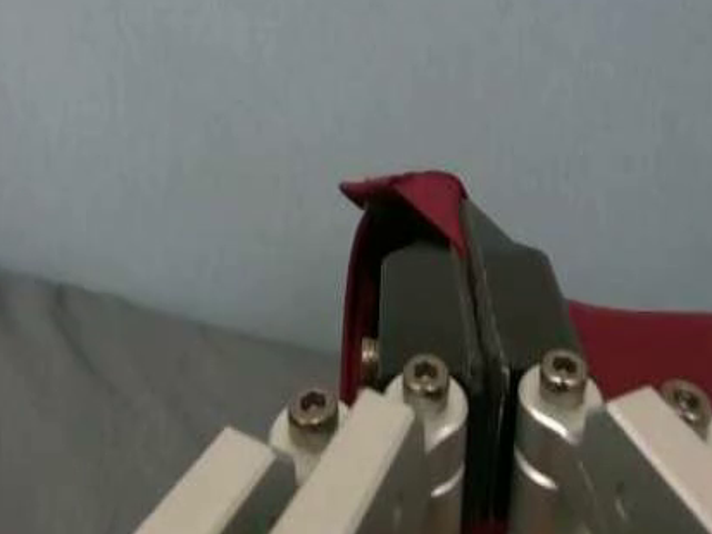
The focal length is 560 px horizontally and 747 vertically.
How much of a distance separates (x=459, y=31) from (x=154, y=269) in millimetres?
278

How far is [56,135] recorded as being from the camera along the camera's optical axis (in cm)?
42.3

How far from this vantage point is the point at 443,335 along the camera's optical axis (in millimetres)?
103

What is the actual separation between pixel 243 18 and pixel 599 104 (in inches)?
9.90

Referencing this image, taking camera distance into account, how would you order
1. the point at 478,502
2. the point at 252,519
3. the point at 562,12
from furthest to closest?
the point at 562,12, the point at 478,502, the point at 252,519

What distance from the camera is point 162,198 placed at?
0.44 meters

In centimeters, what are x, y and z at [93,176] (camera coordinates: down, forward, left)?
(-5.2, 43.6, 19.7)

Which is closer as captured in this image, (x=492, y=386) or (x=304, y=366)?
(x=492, y=386)

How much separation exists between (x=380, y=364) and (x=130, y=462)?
0.950ft

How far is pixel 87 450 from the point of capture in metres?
0.34

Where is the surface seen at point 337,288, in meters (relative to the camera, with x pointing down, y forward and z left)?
(0.013, 0.460, 0.014)

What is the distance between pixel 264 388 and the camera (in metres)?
0.43

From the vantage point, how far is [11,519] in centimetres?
30.5

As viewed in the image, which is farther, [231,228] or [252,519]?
[231,228]

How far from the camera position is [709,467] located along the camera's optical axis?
0.07 metres

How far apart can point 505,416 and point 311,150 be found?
334 millimetres

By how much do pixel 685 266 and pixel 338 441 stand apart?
1.463ft

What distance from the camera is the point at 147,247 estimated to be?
1.501 feet

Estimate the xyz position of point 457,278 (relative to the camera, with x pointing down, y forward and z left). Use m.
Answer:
(0.002, 0.117, -0.022)

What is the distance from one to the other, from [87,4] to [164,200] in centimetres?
11.5

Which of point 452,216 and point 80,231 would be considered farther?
point 80,231

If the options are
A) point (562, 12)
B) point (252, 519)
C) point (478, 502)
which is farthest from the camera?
point (562, 12)

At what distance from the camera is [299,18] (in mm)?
375
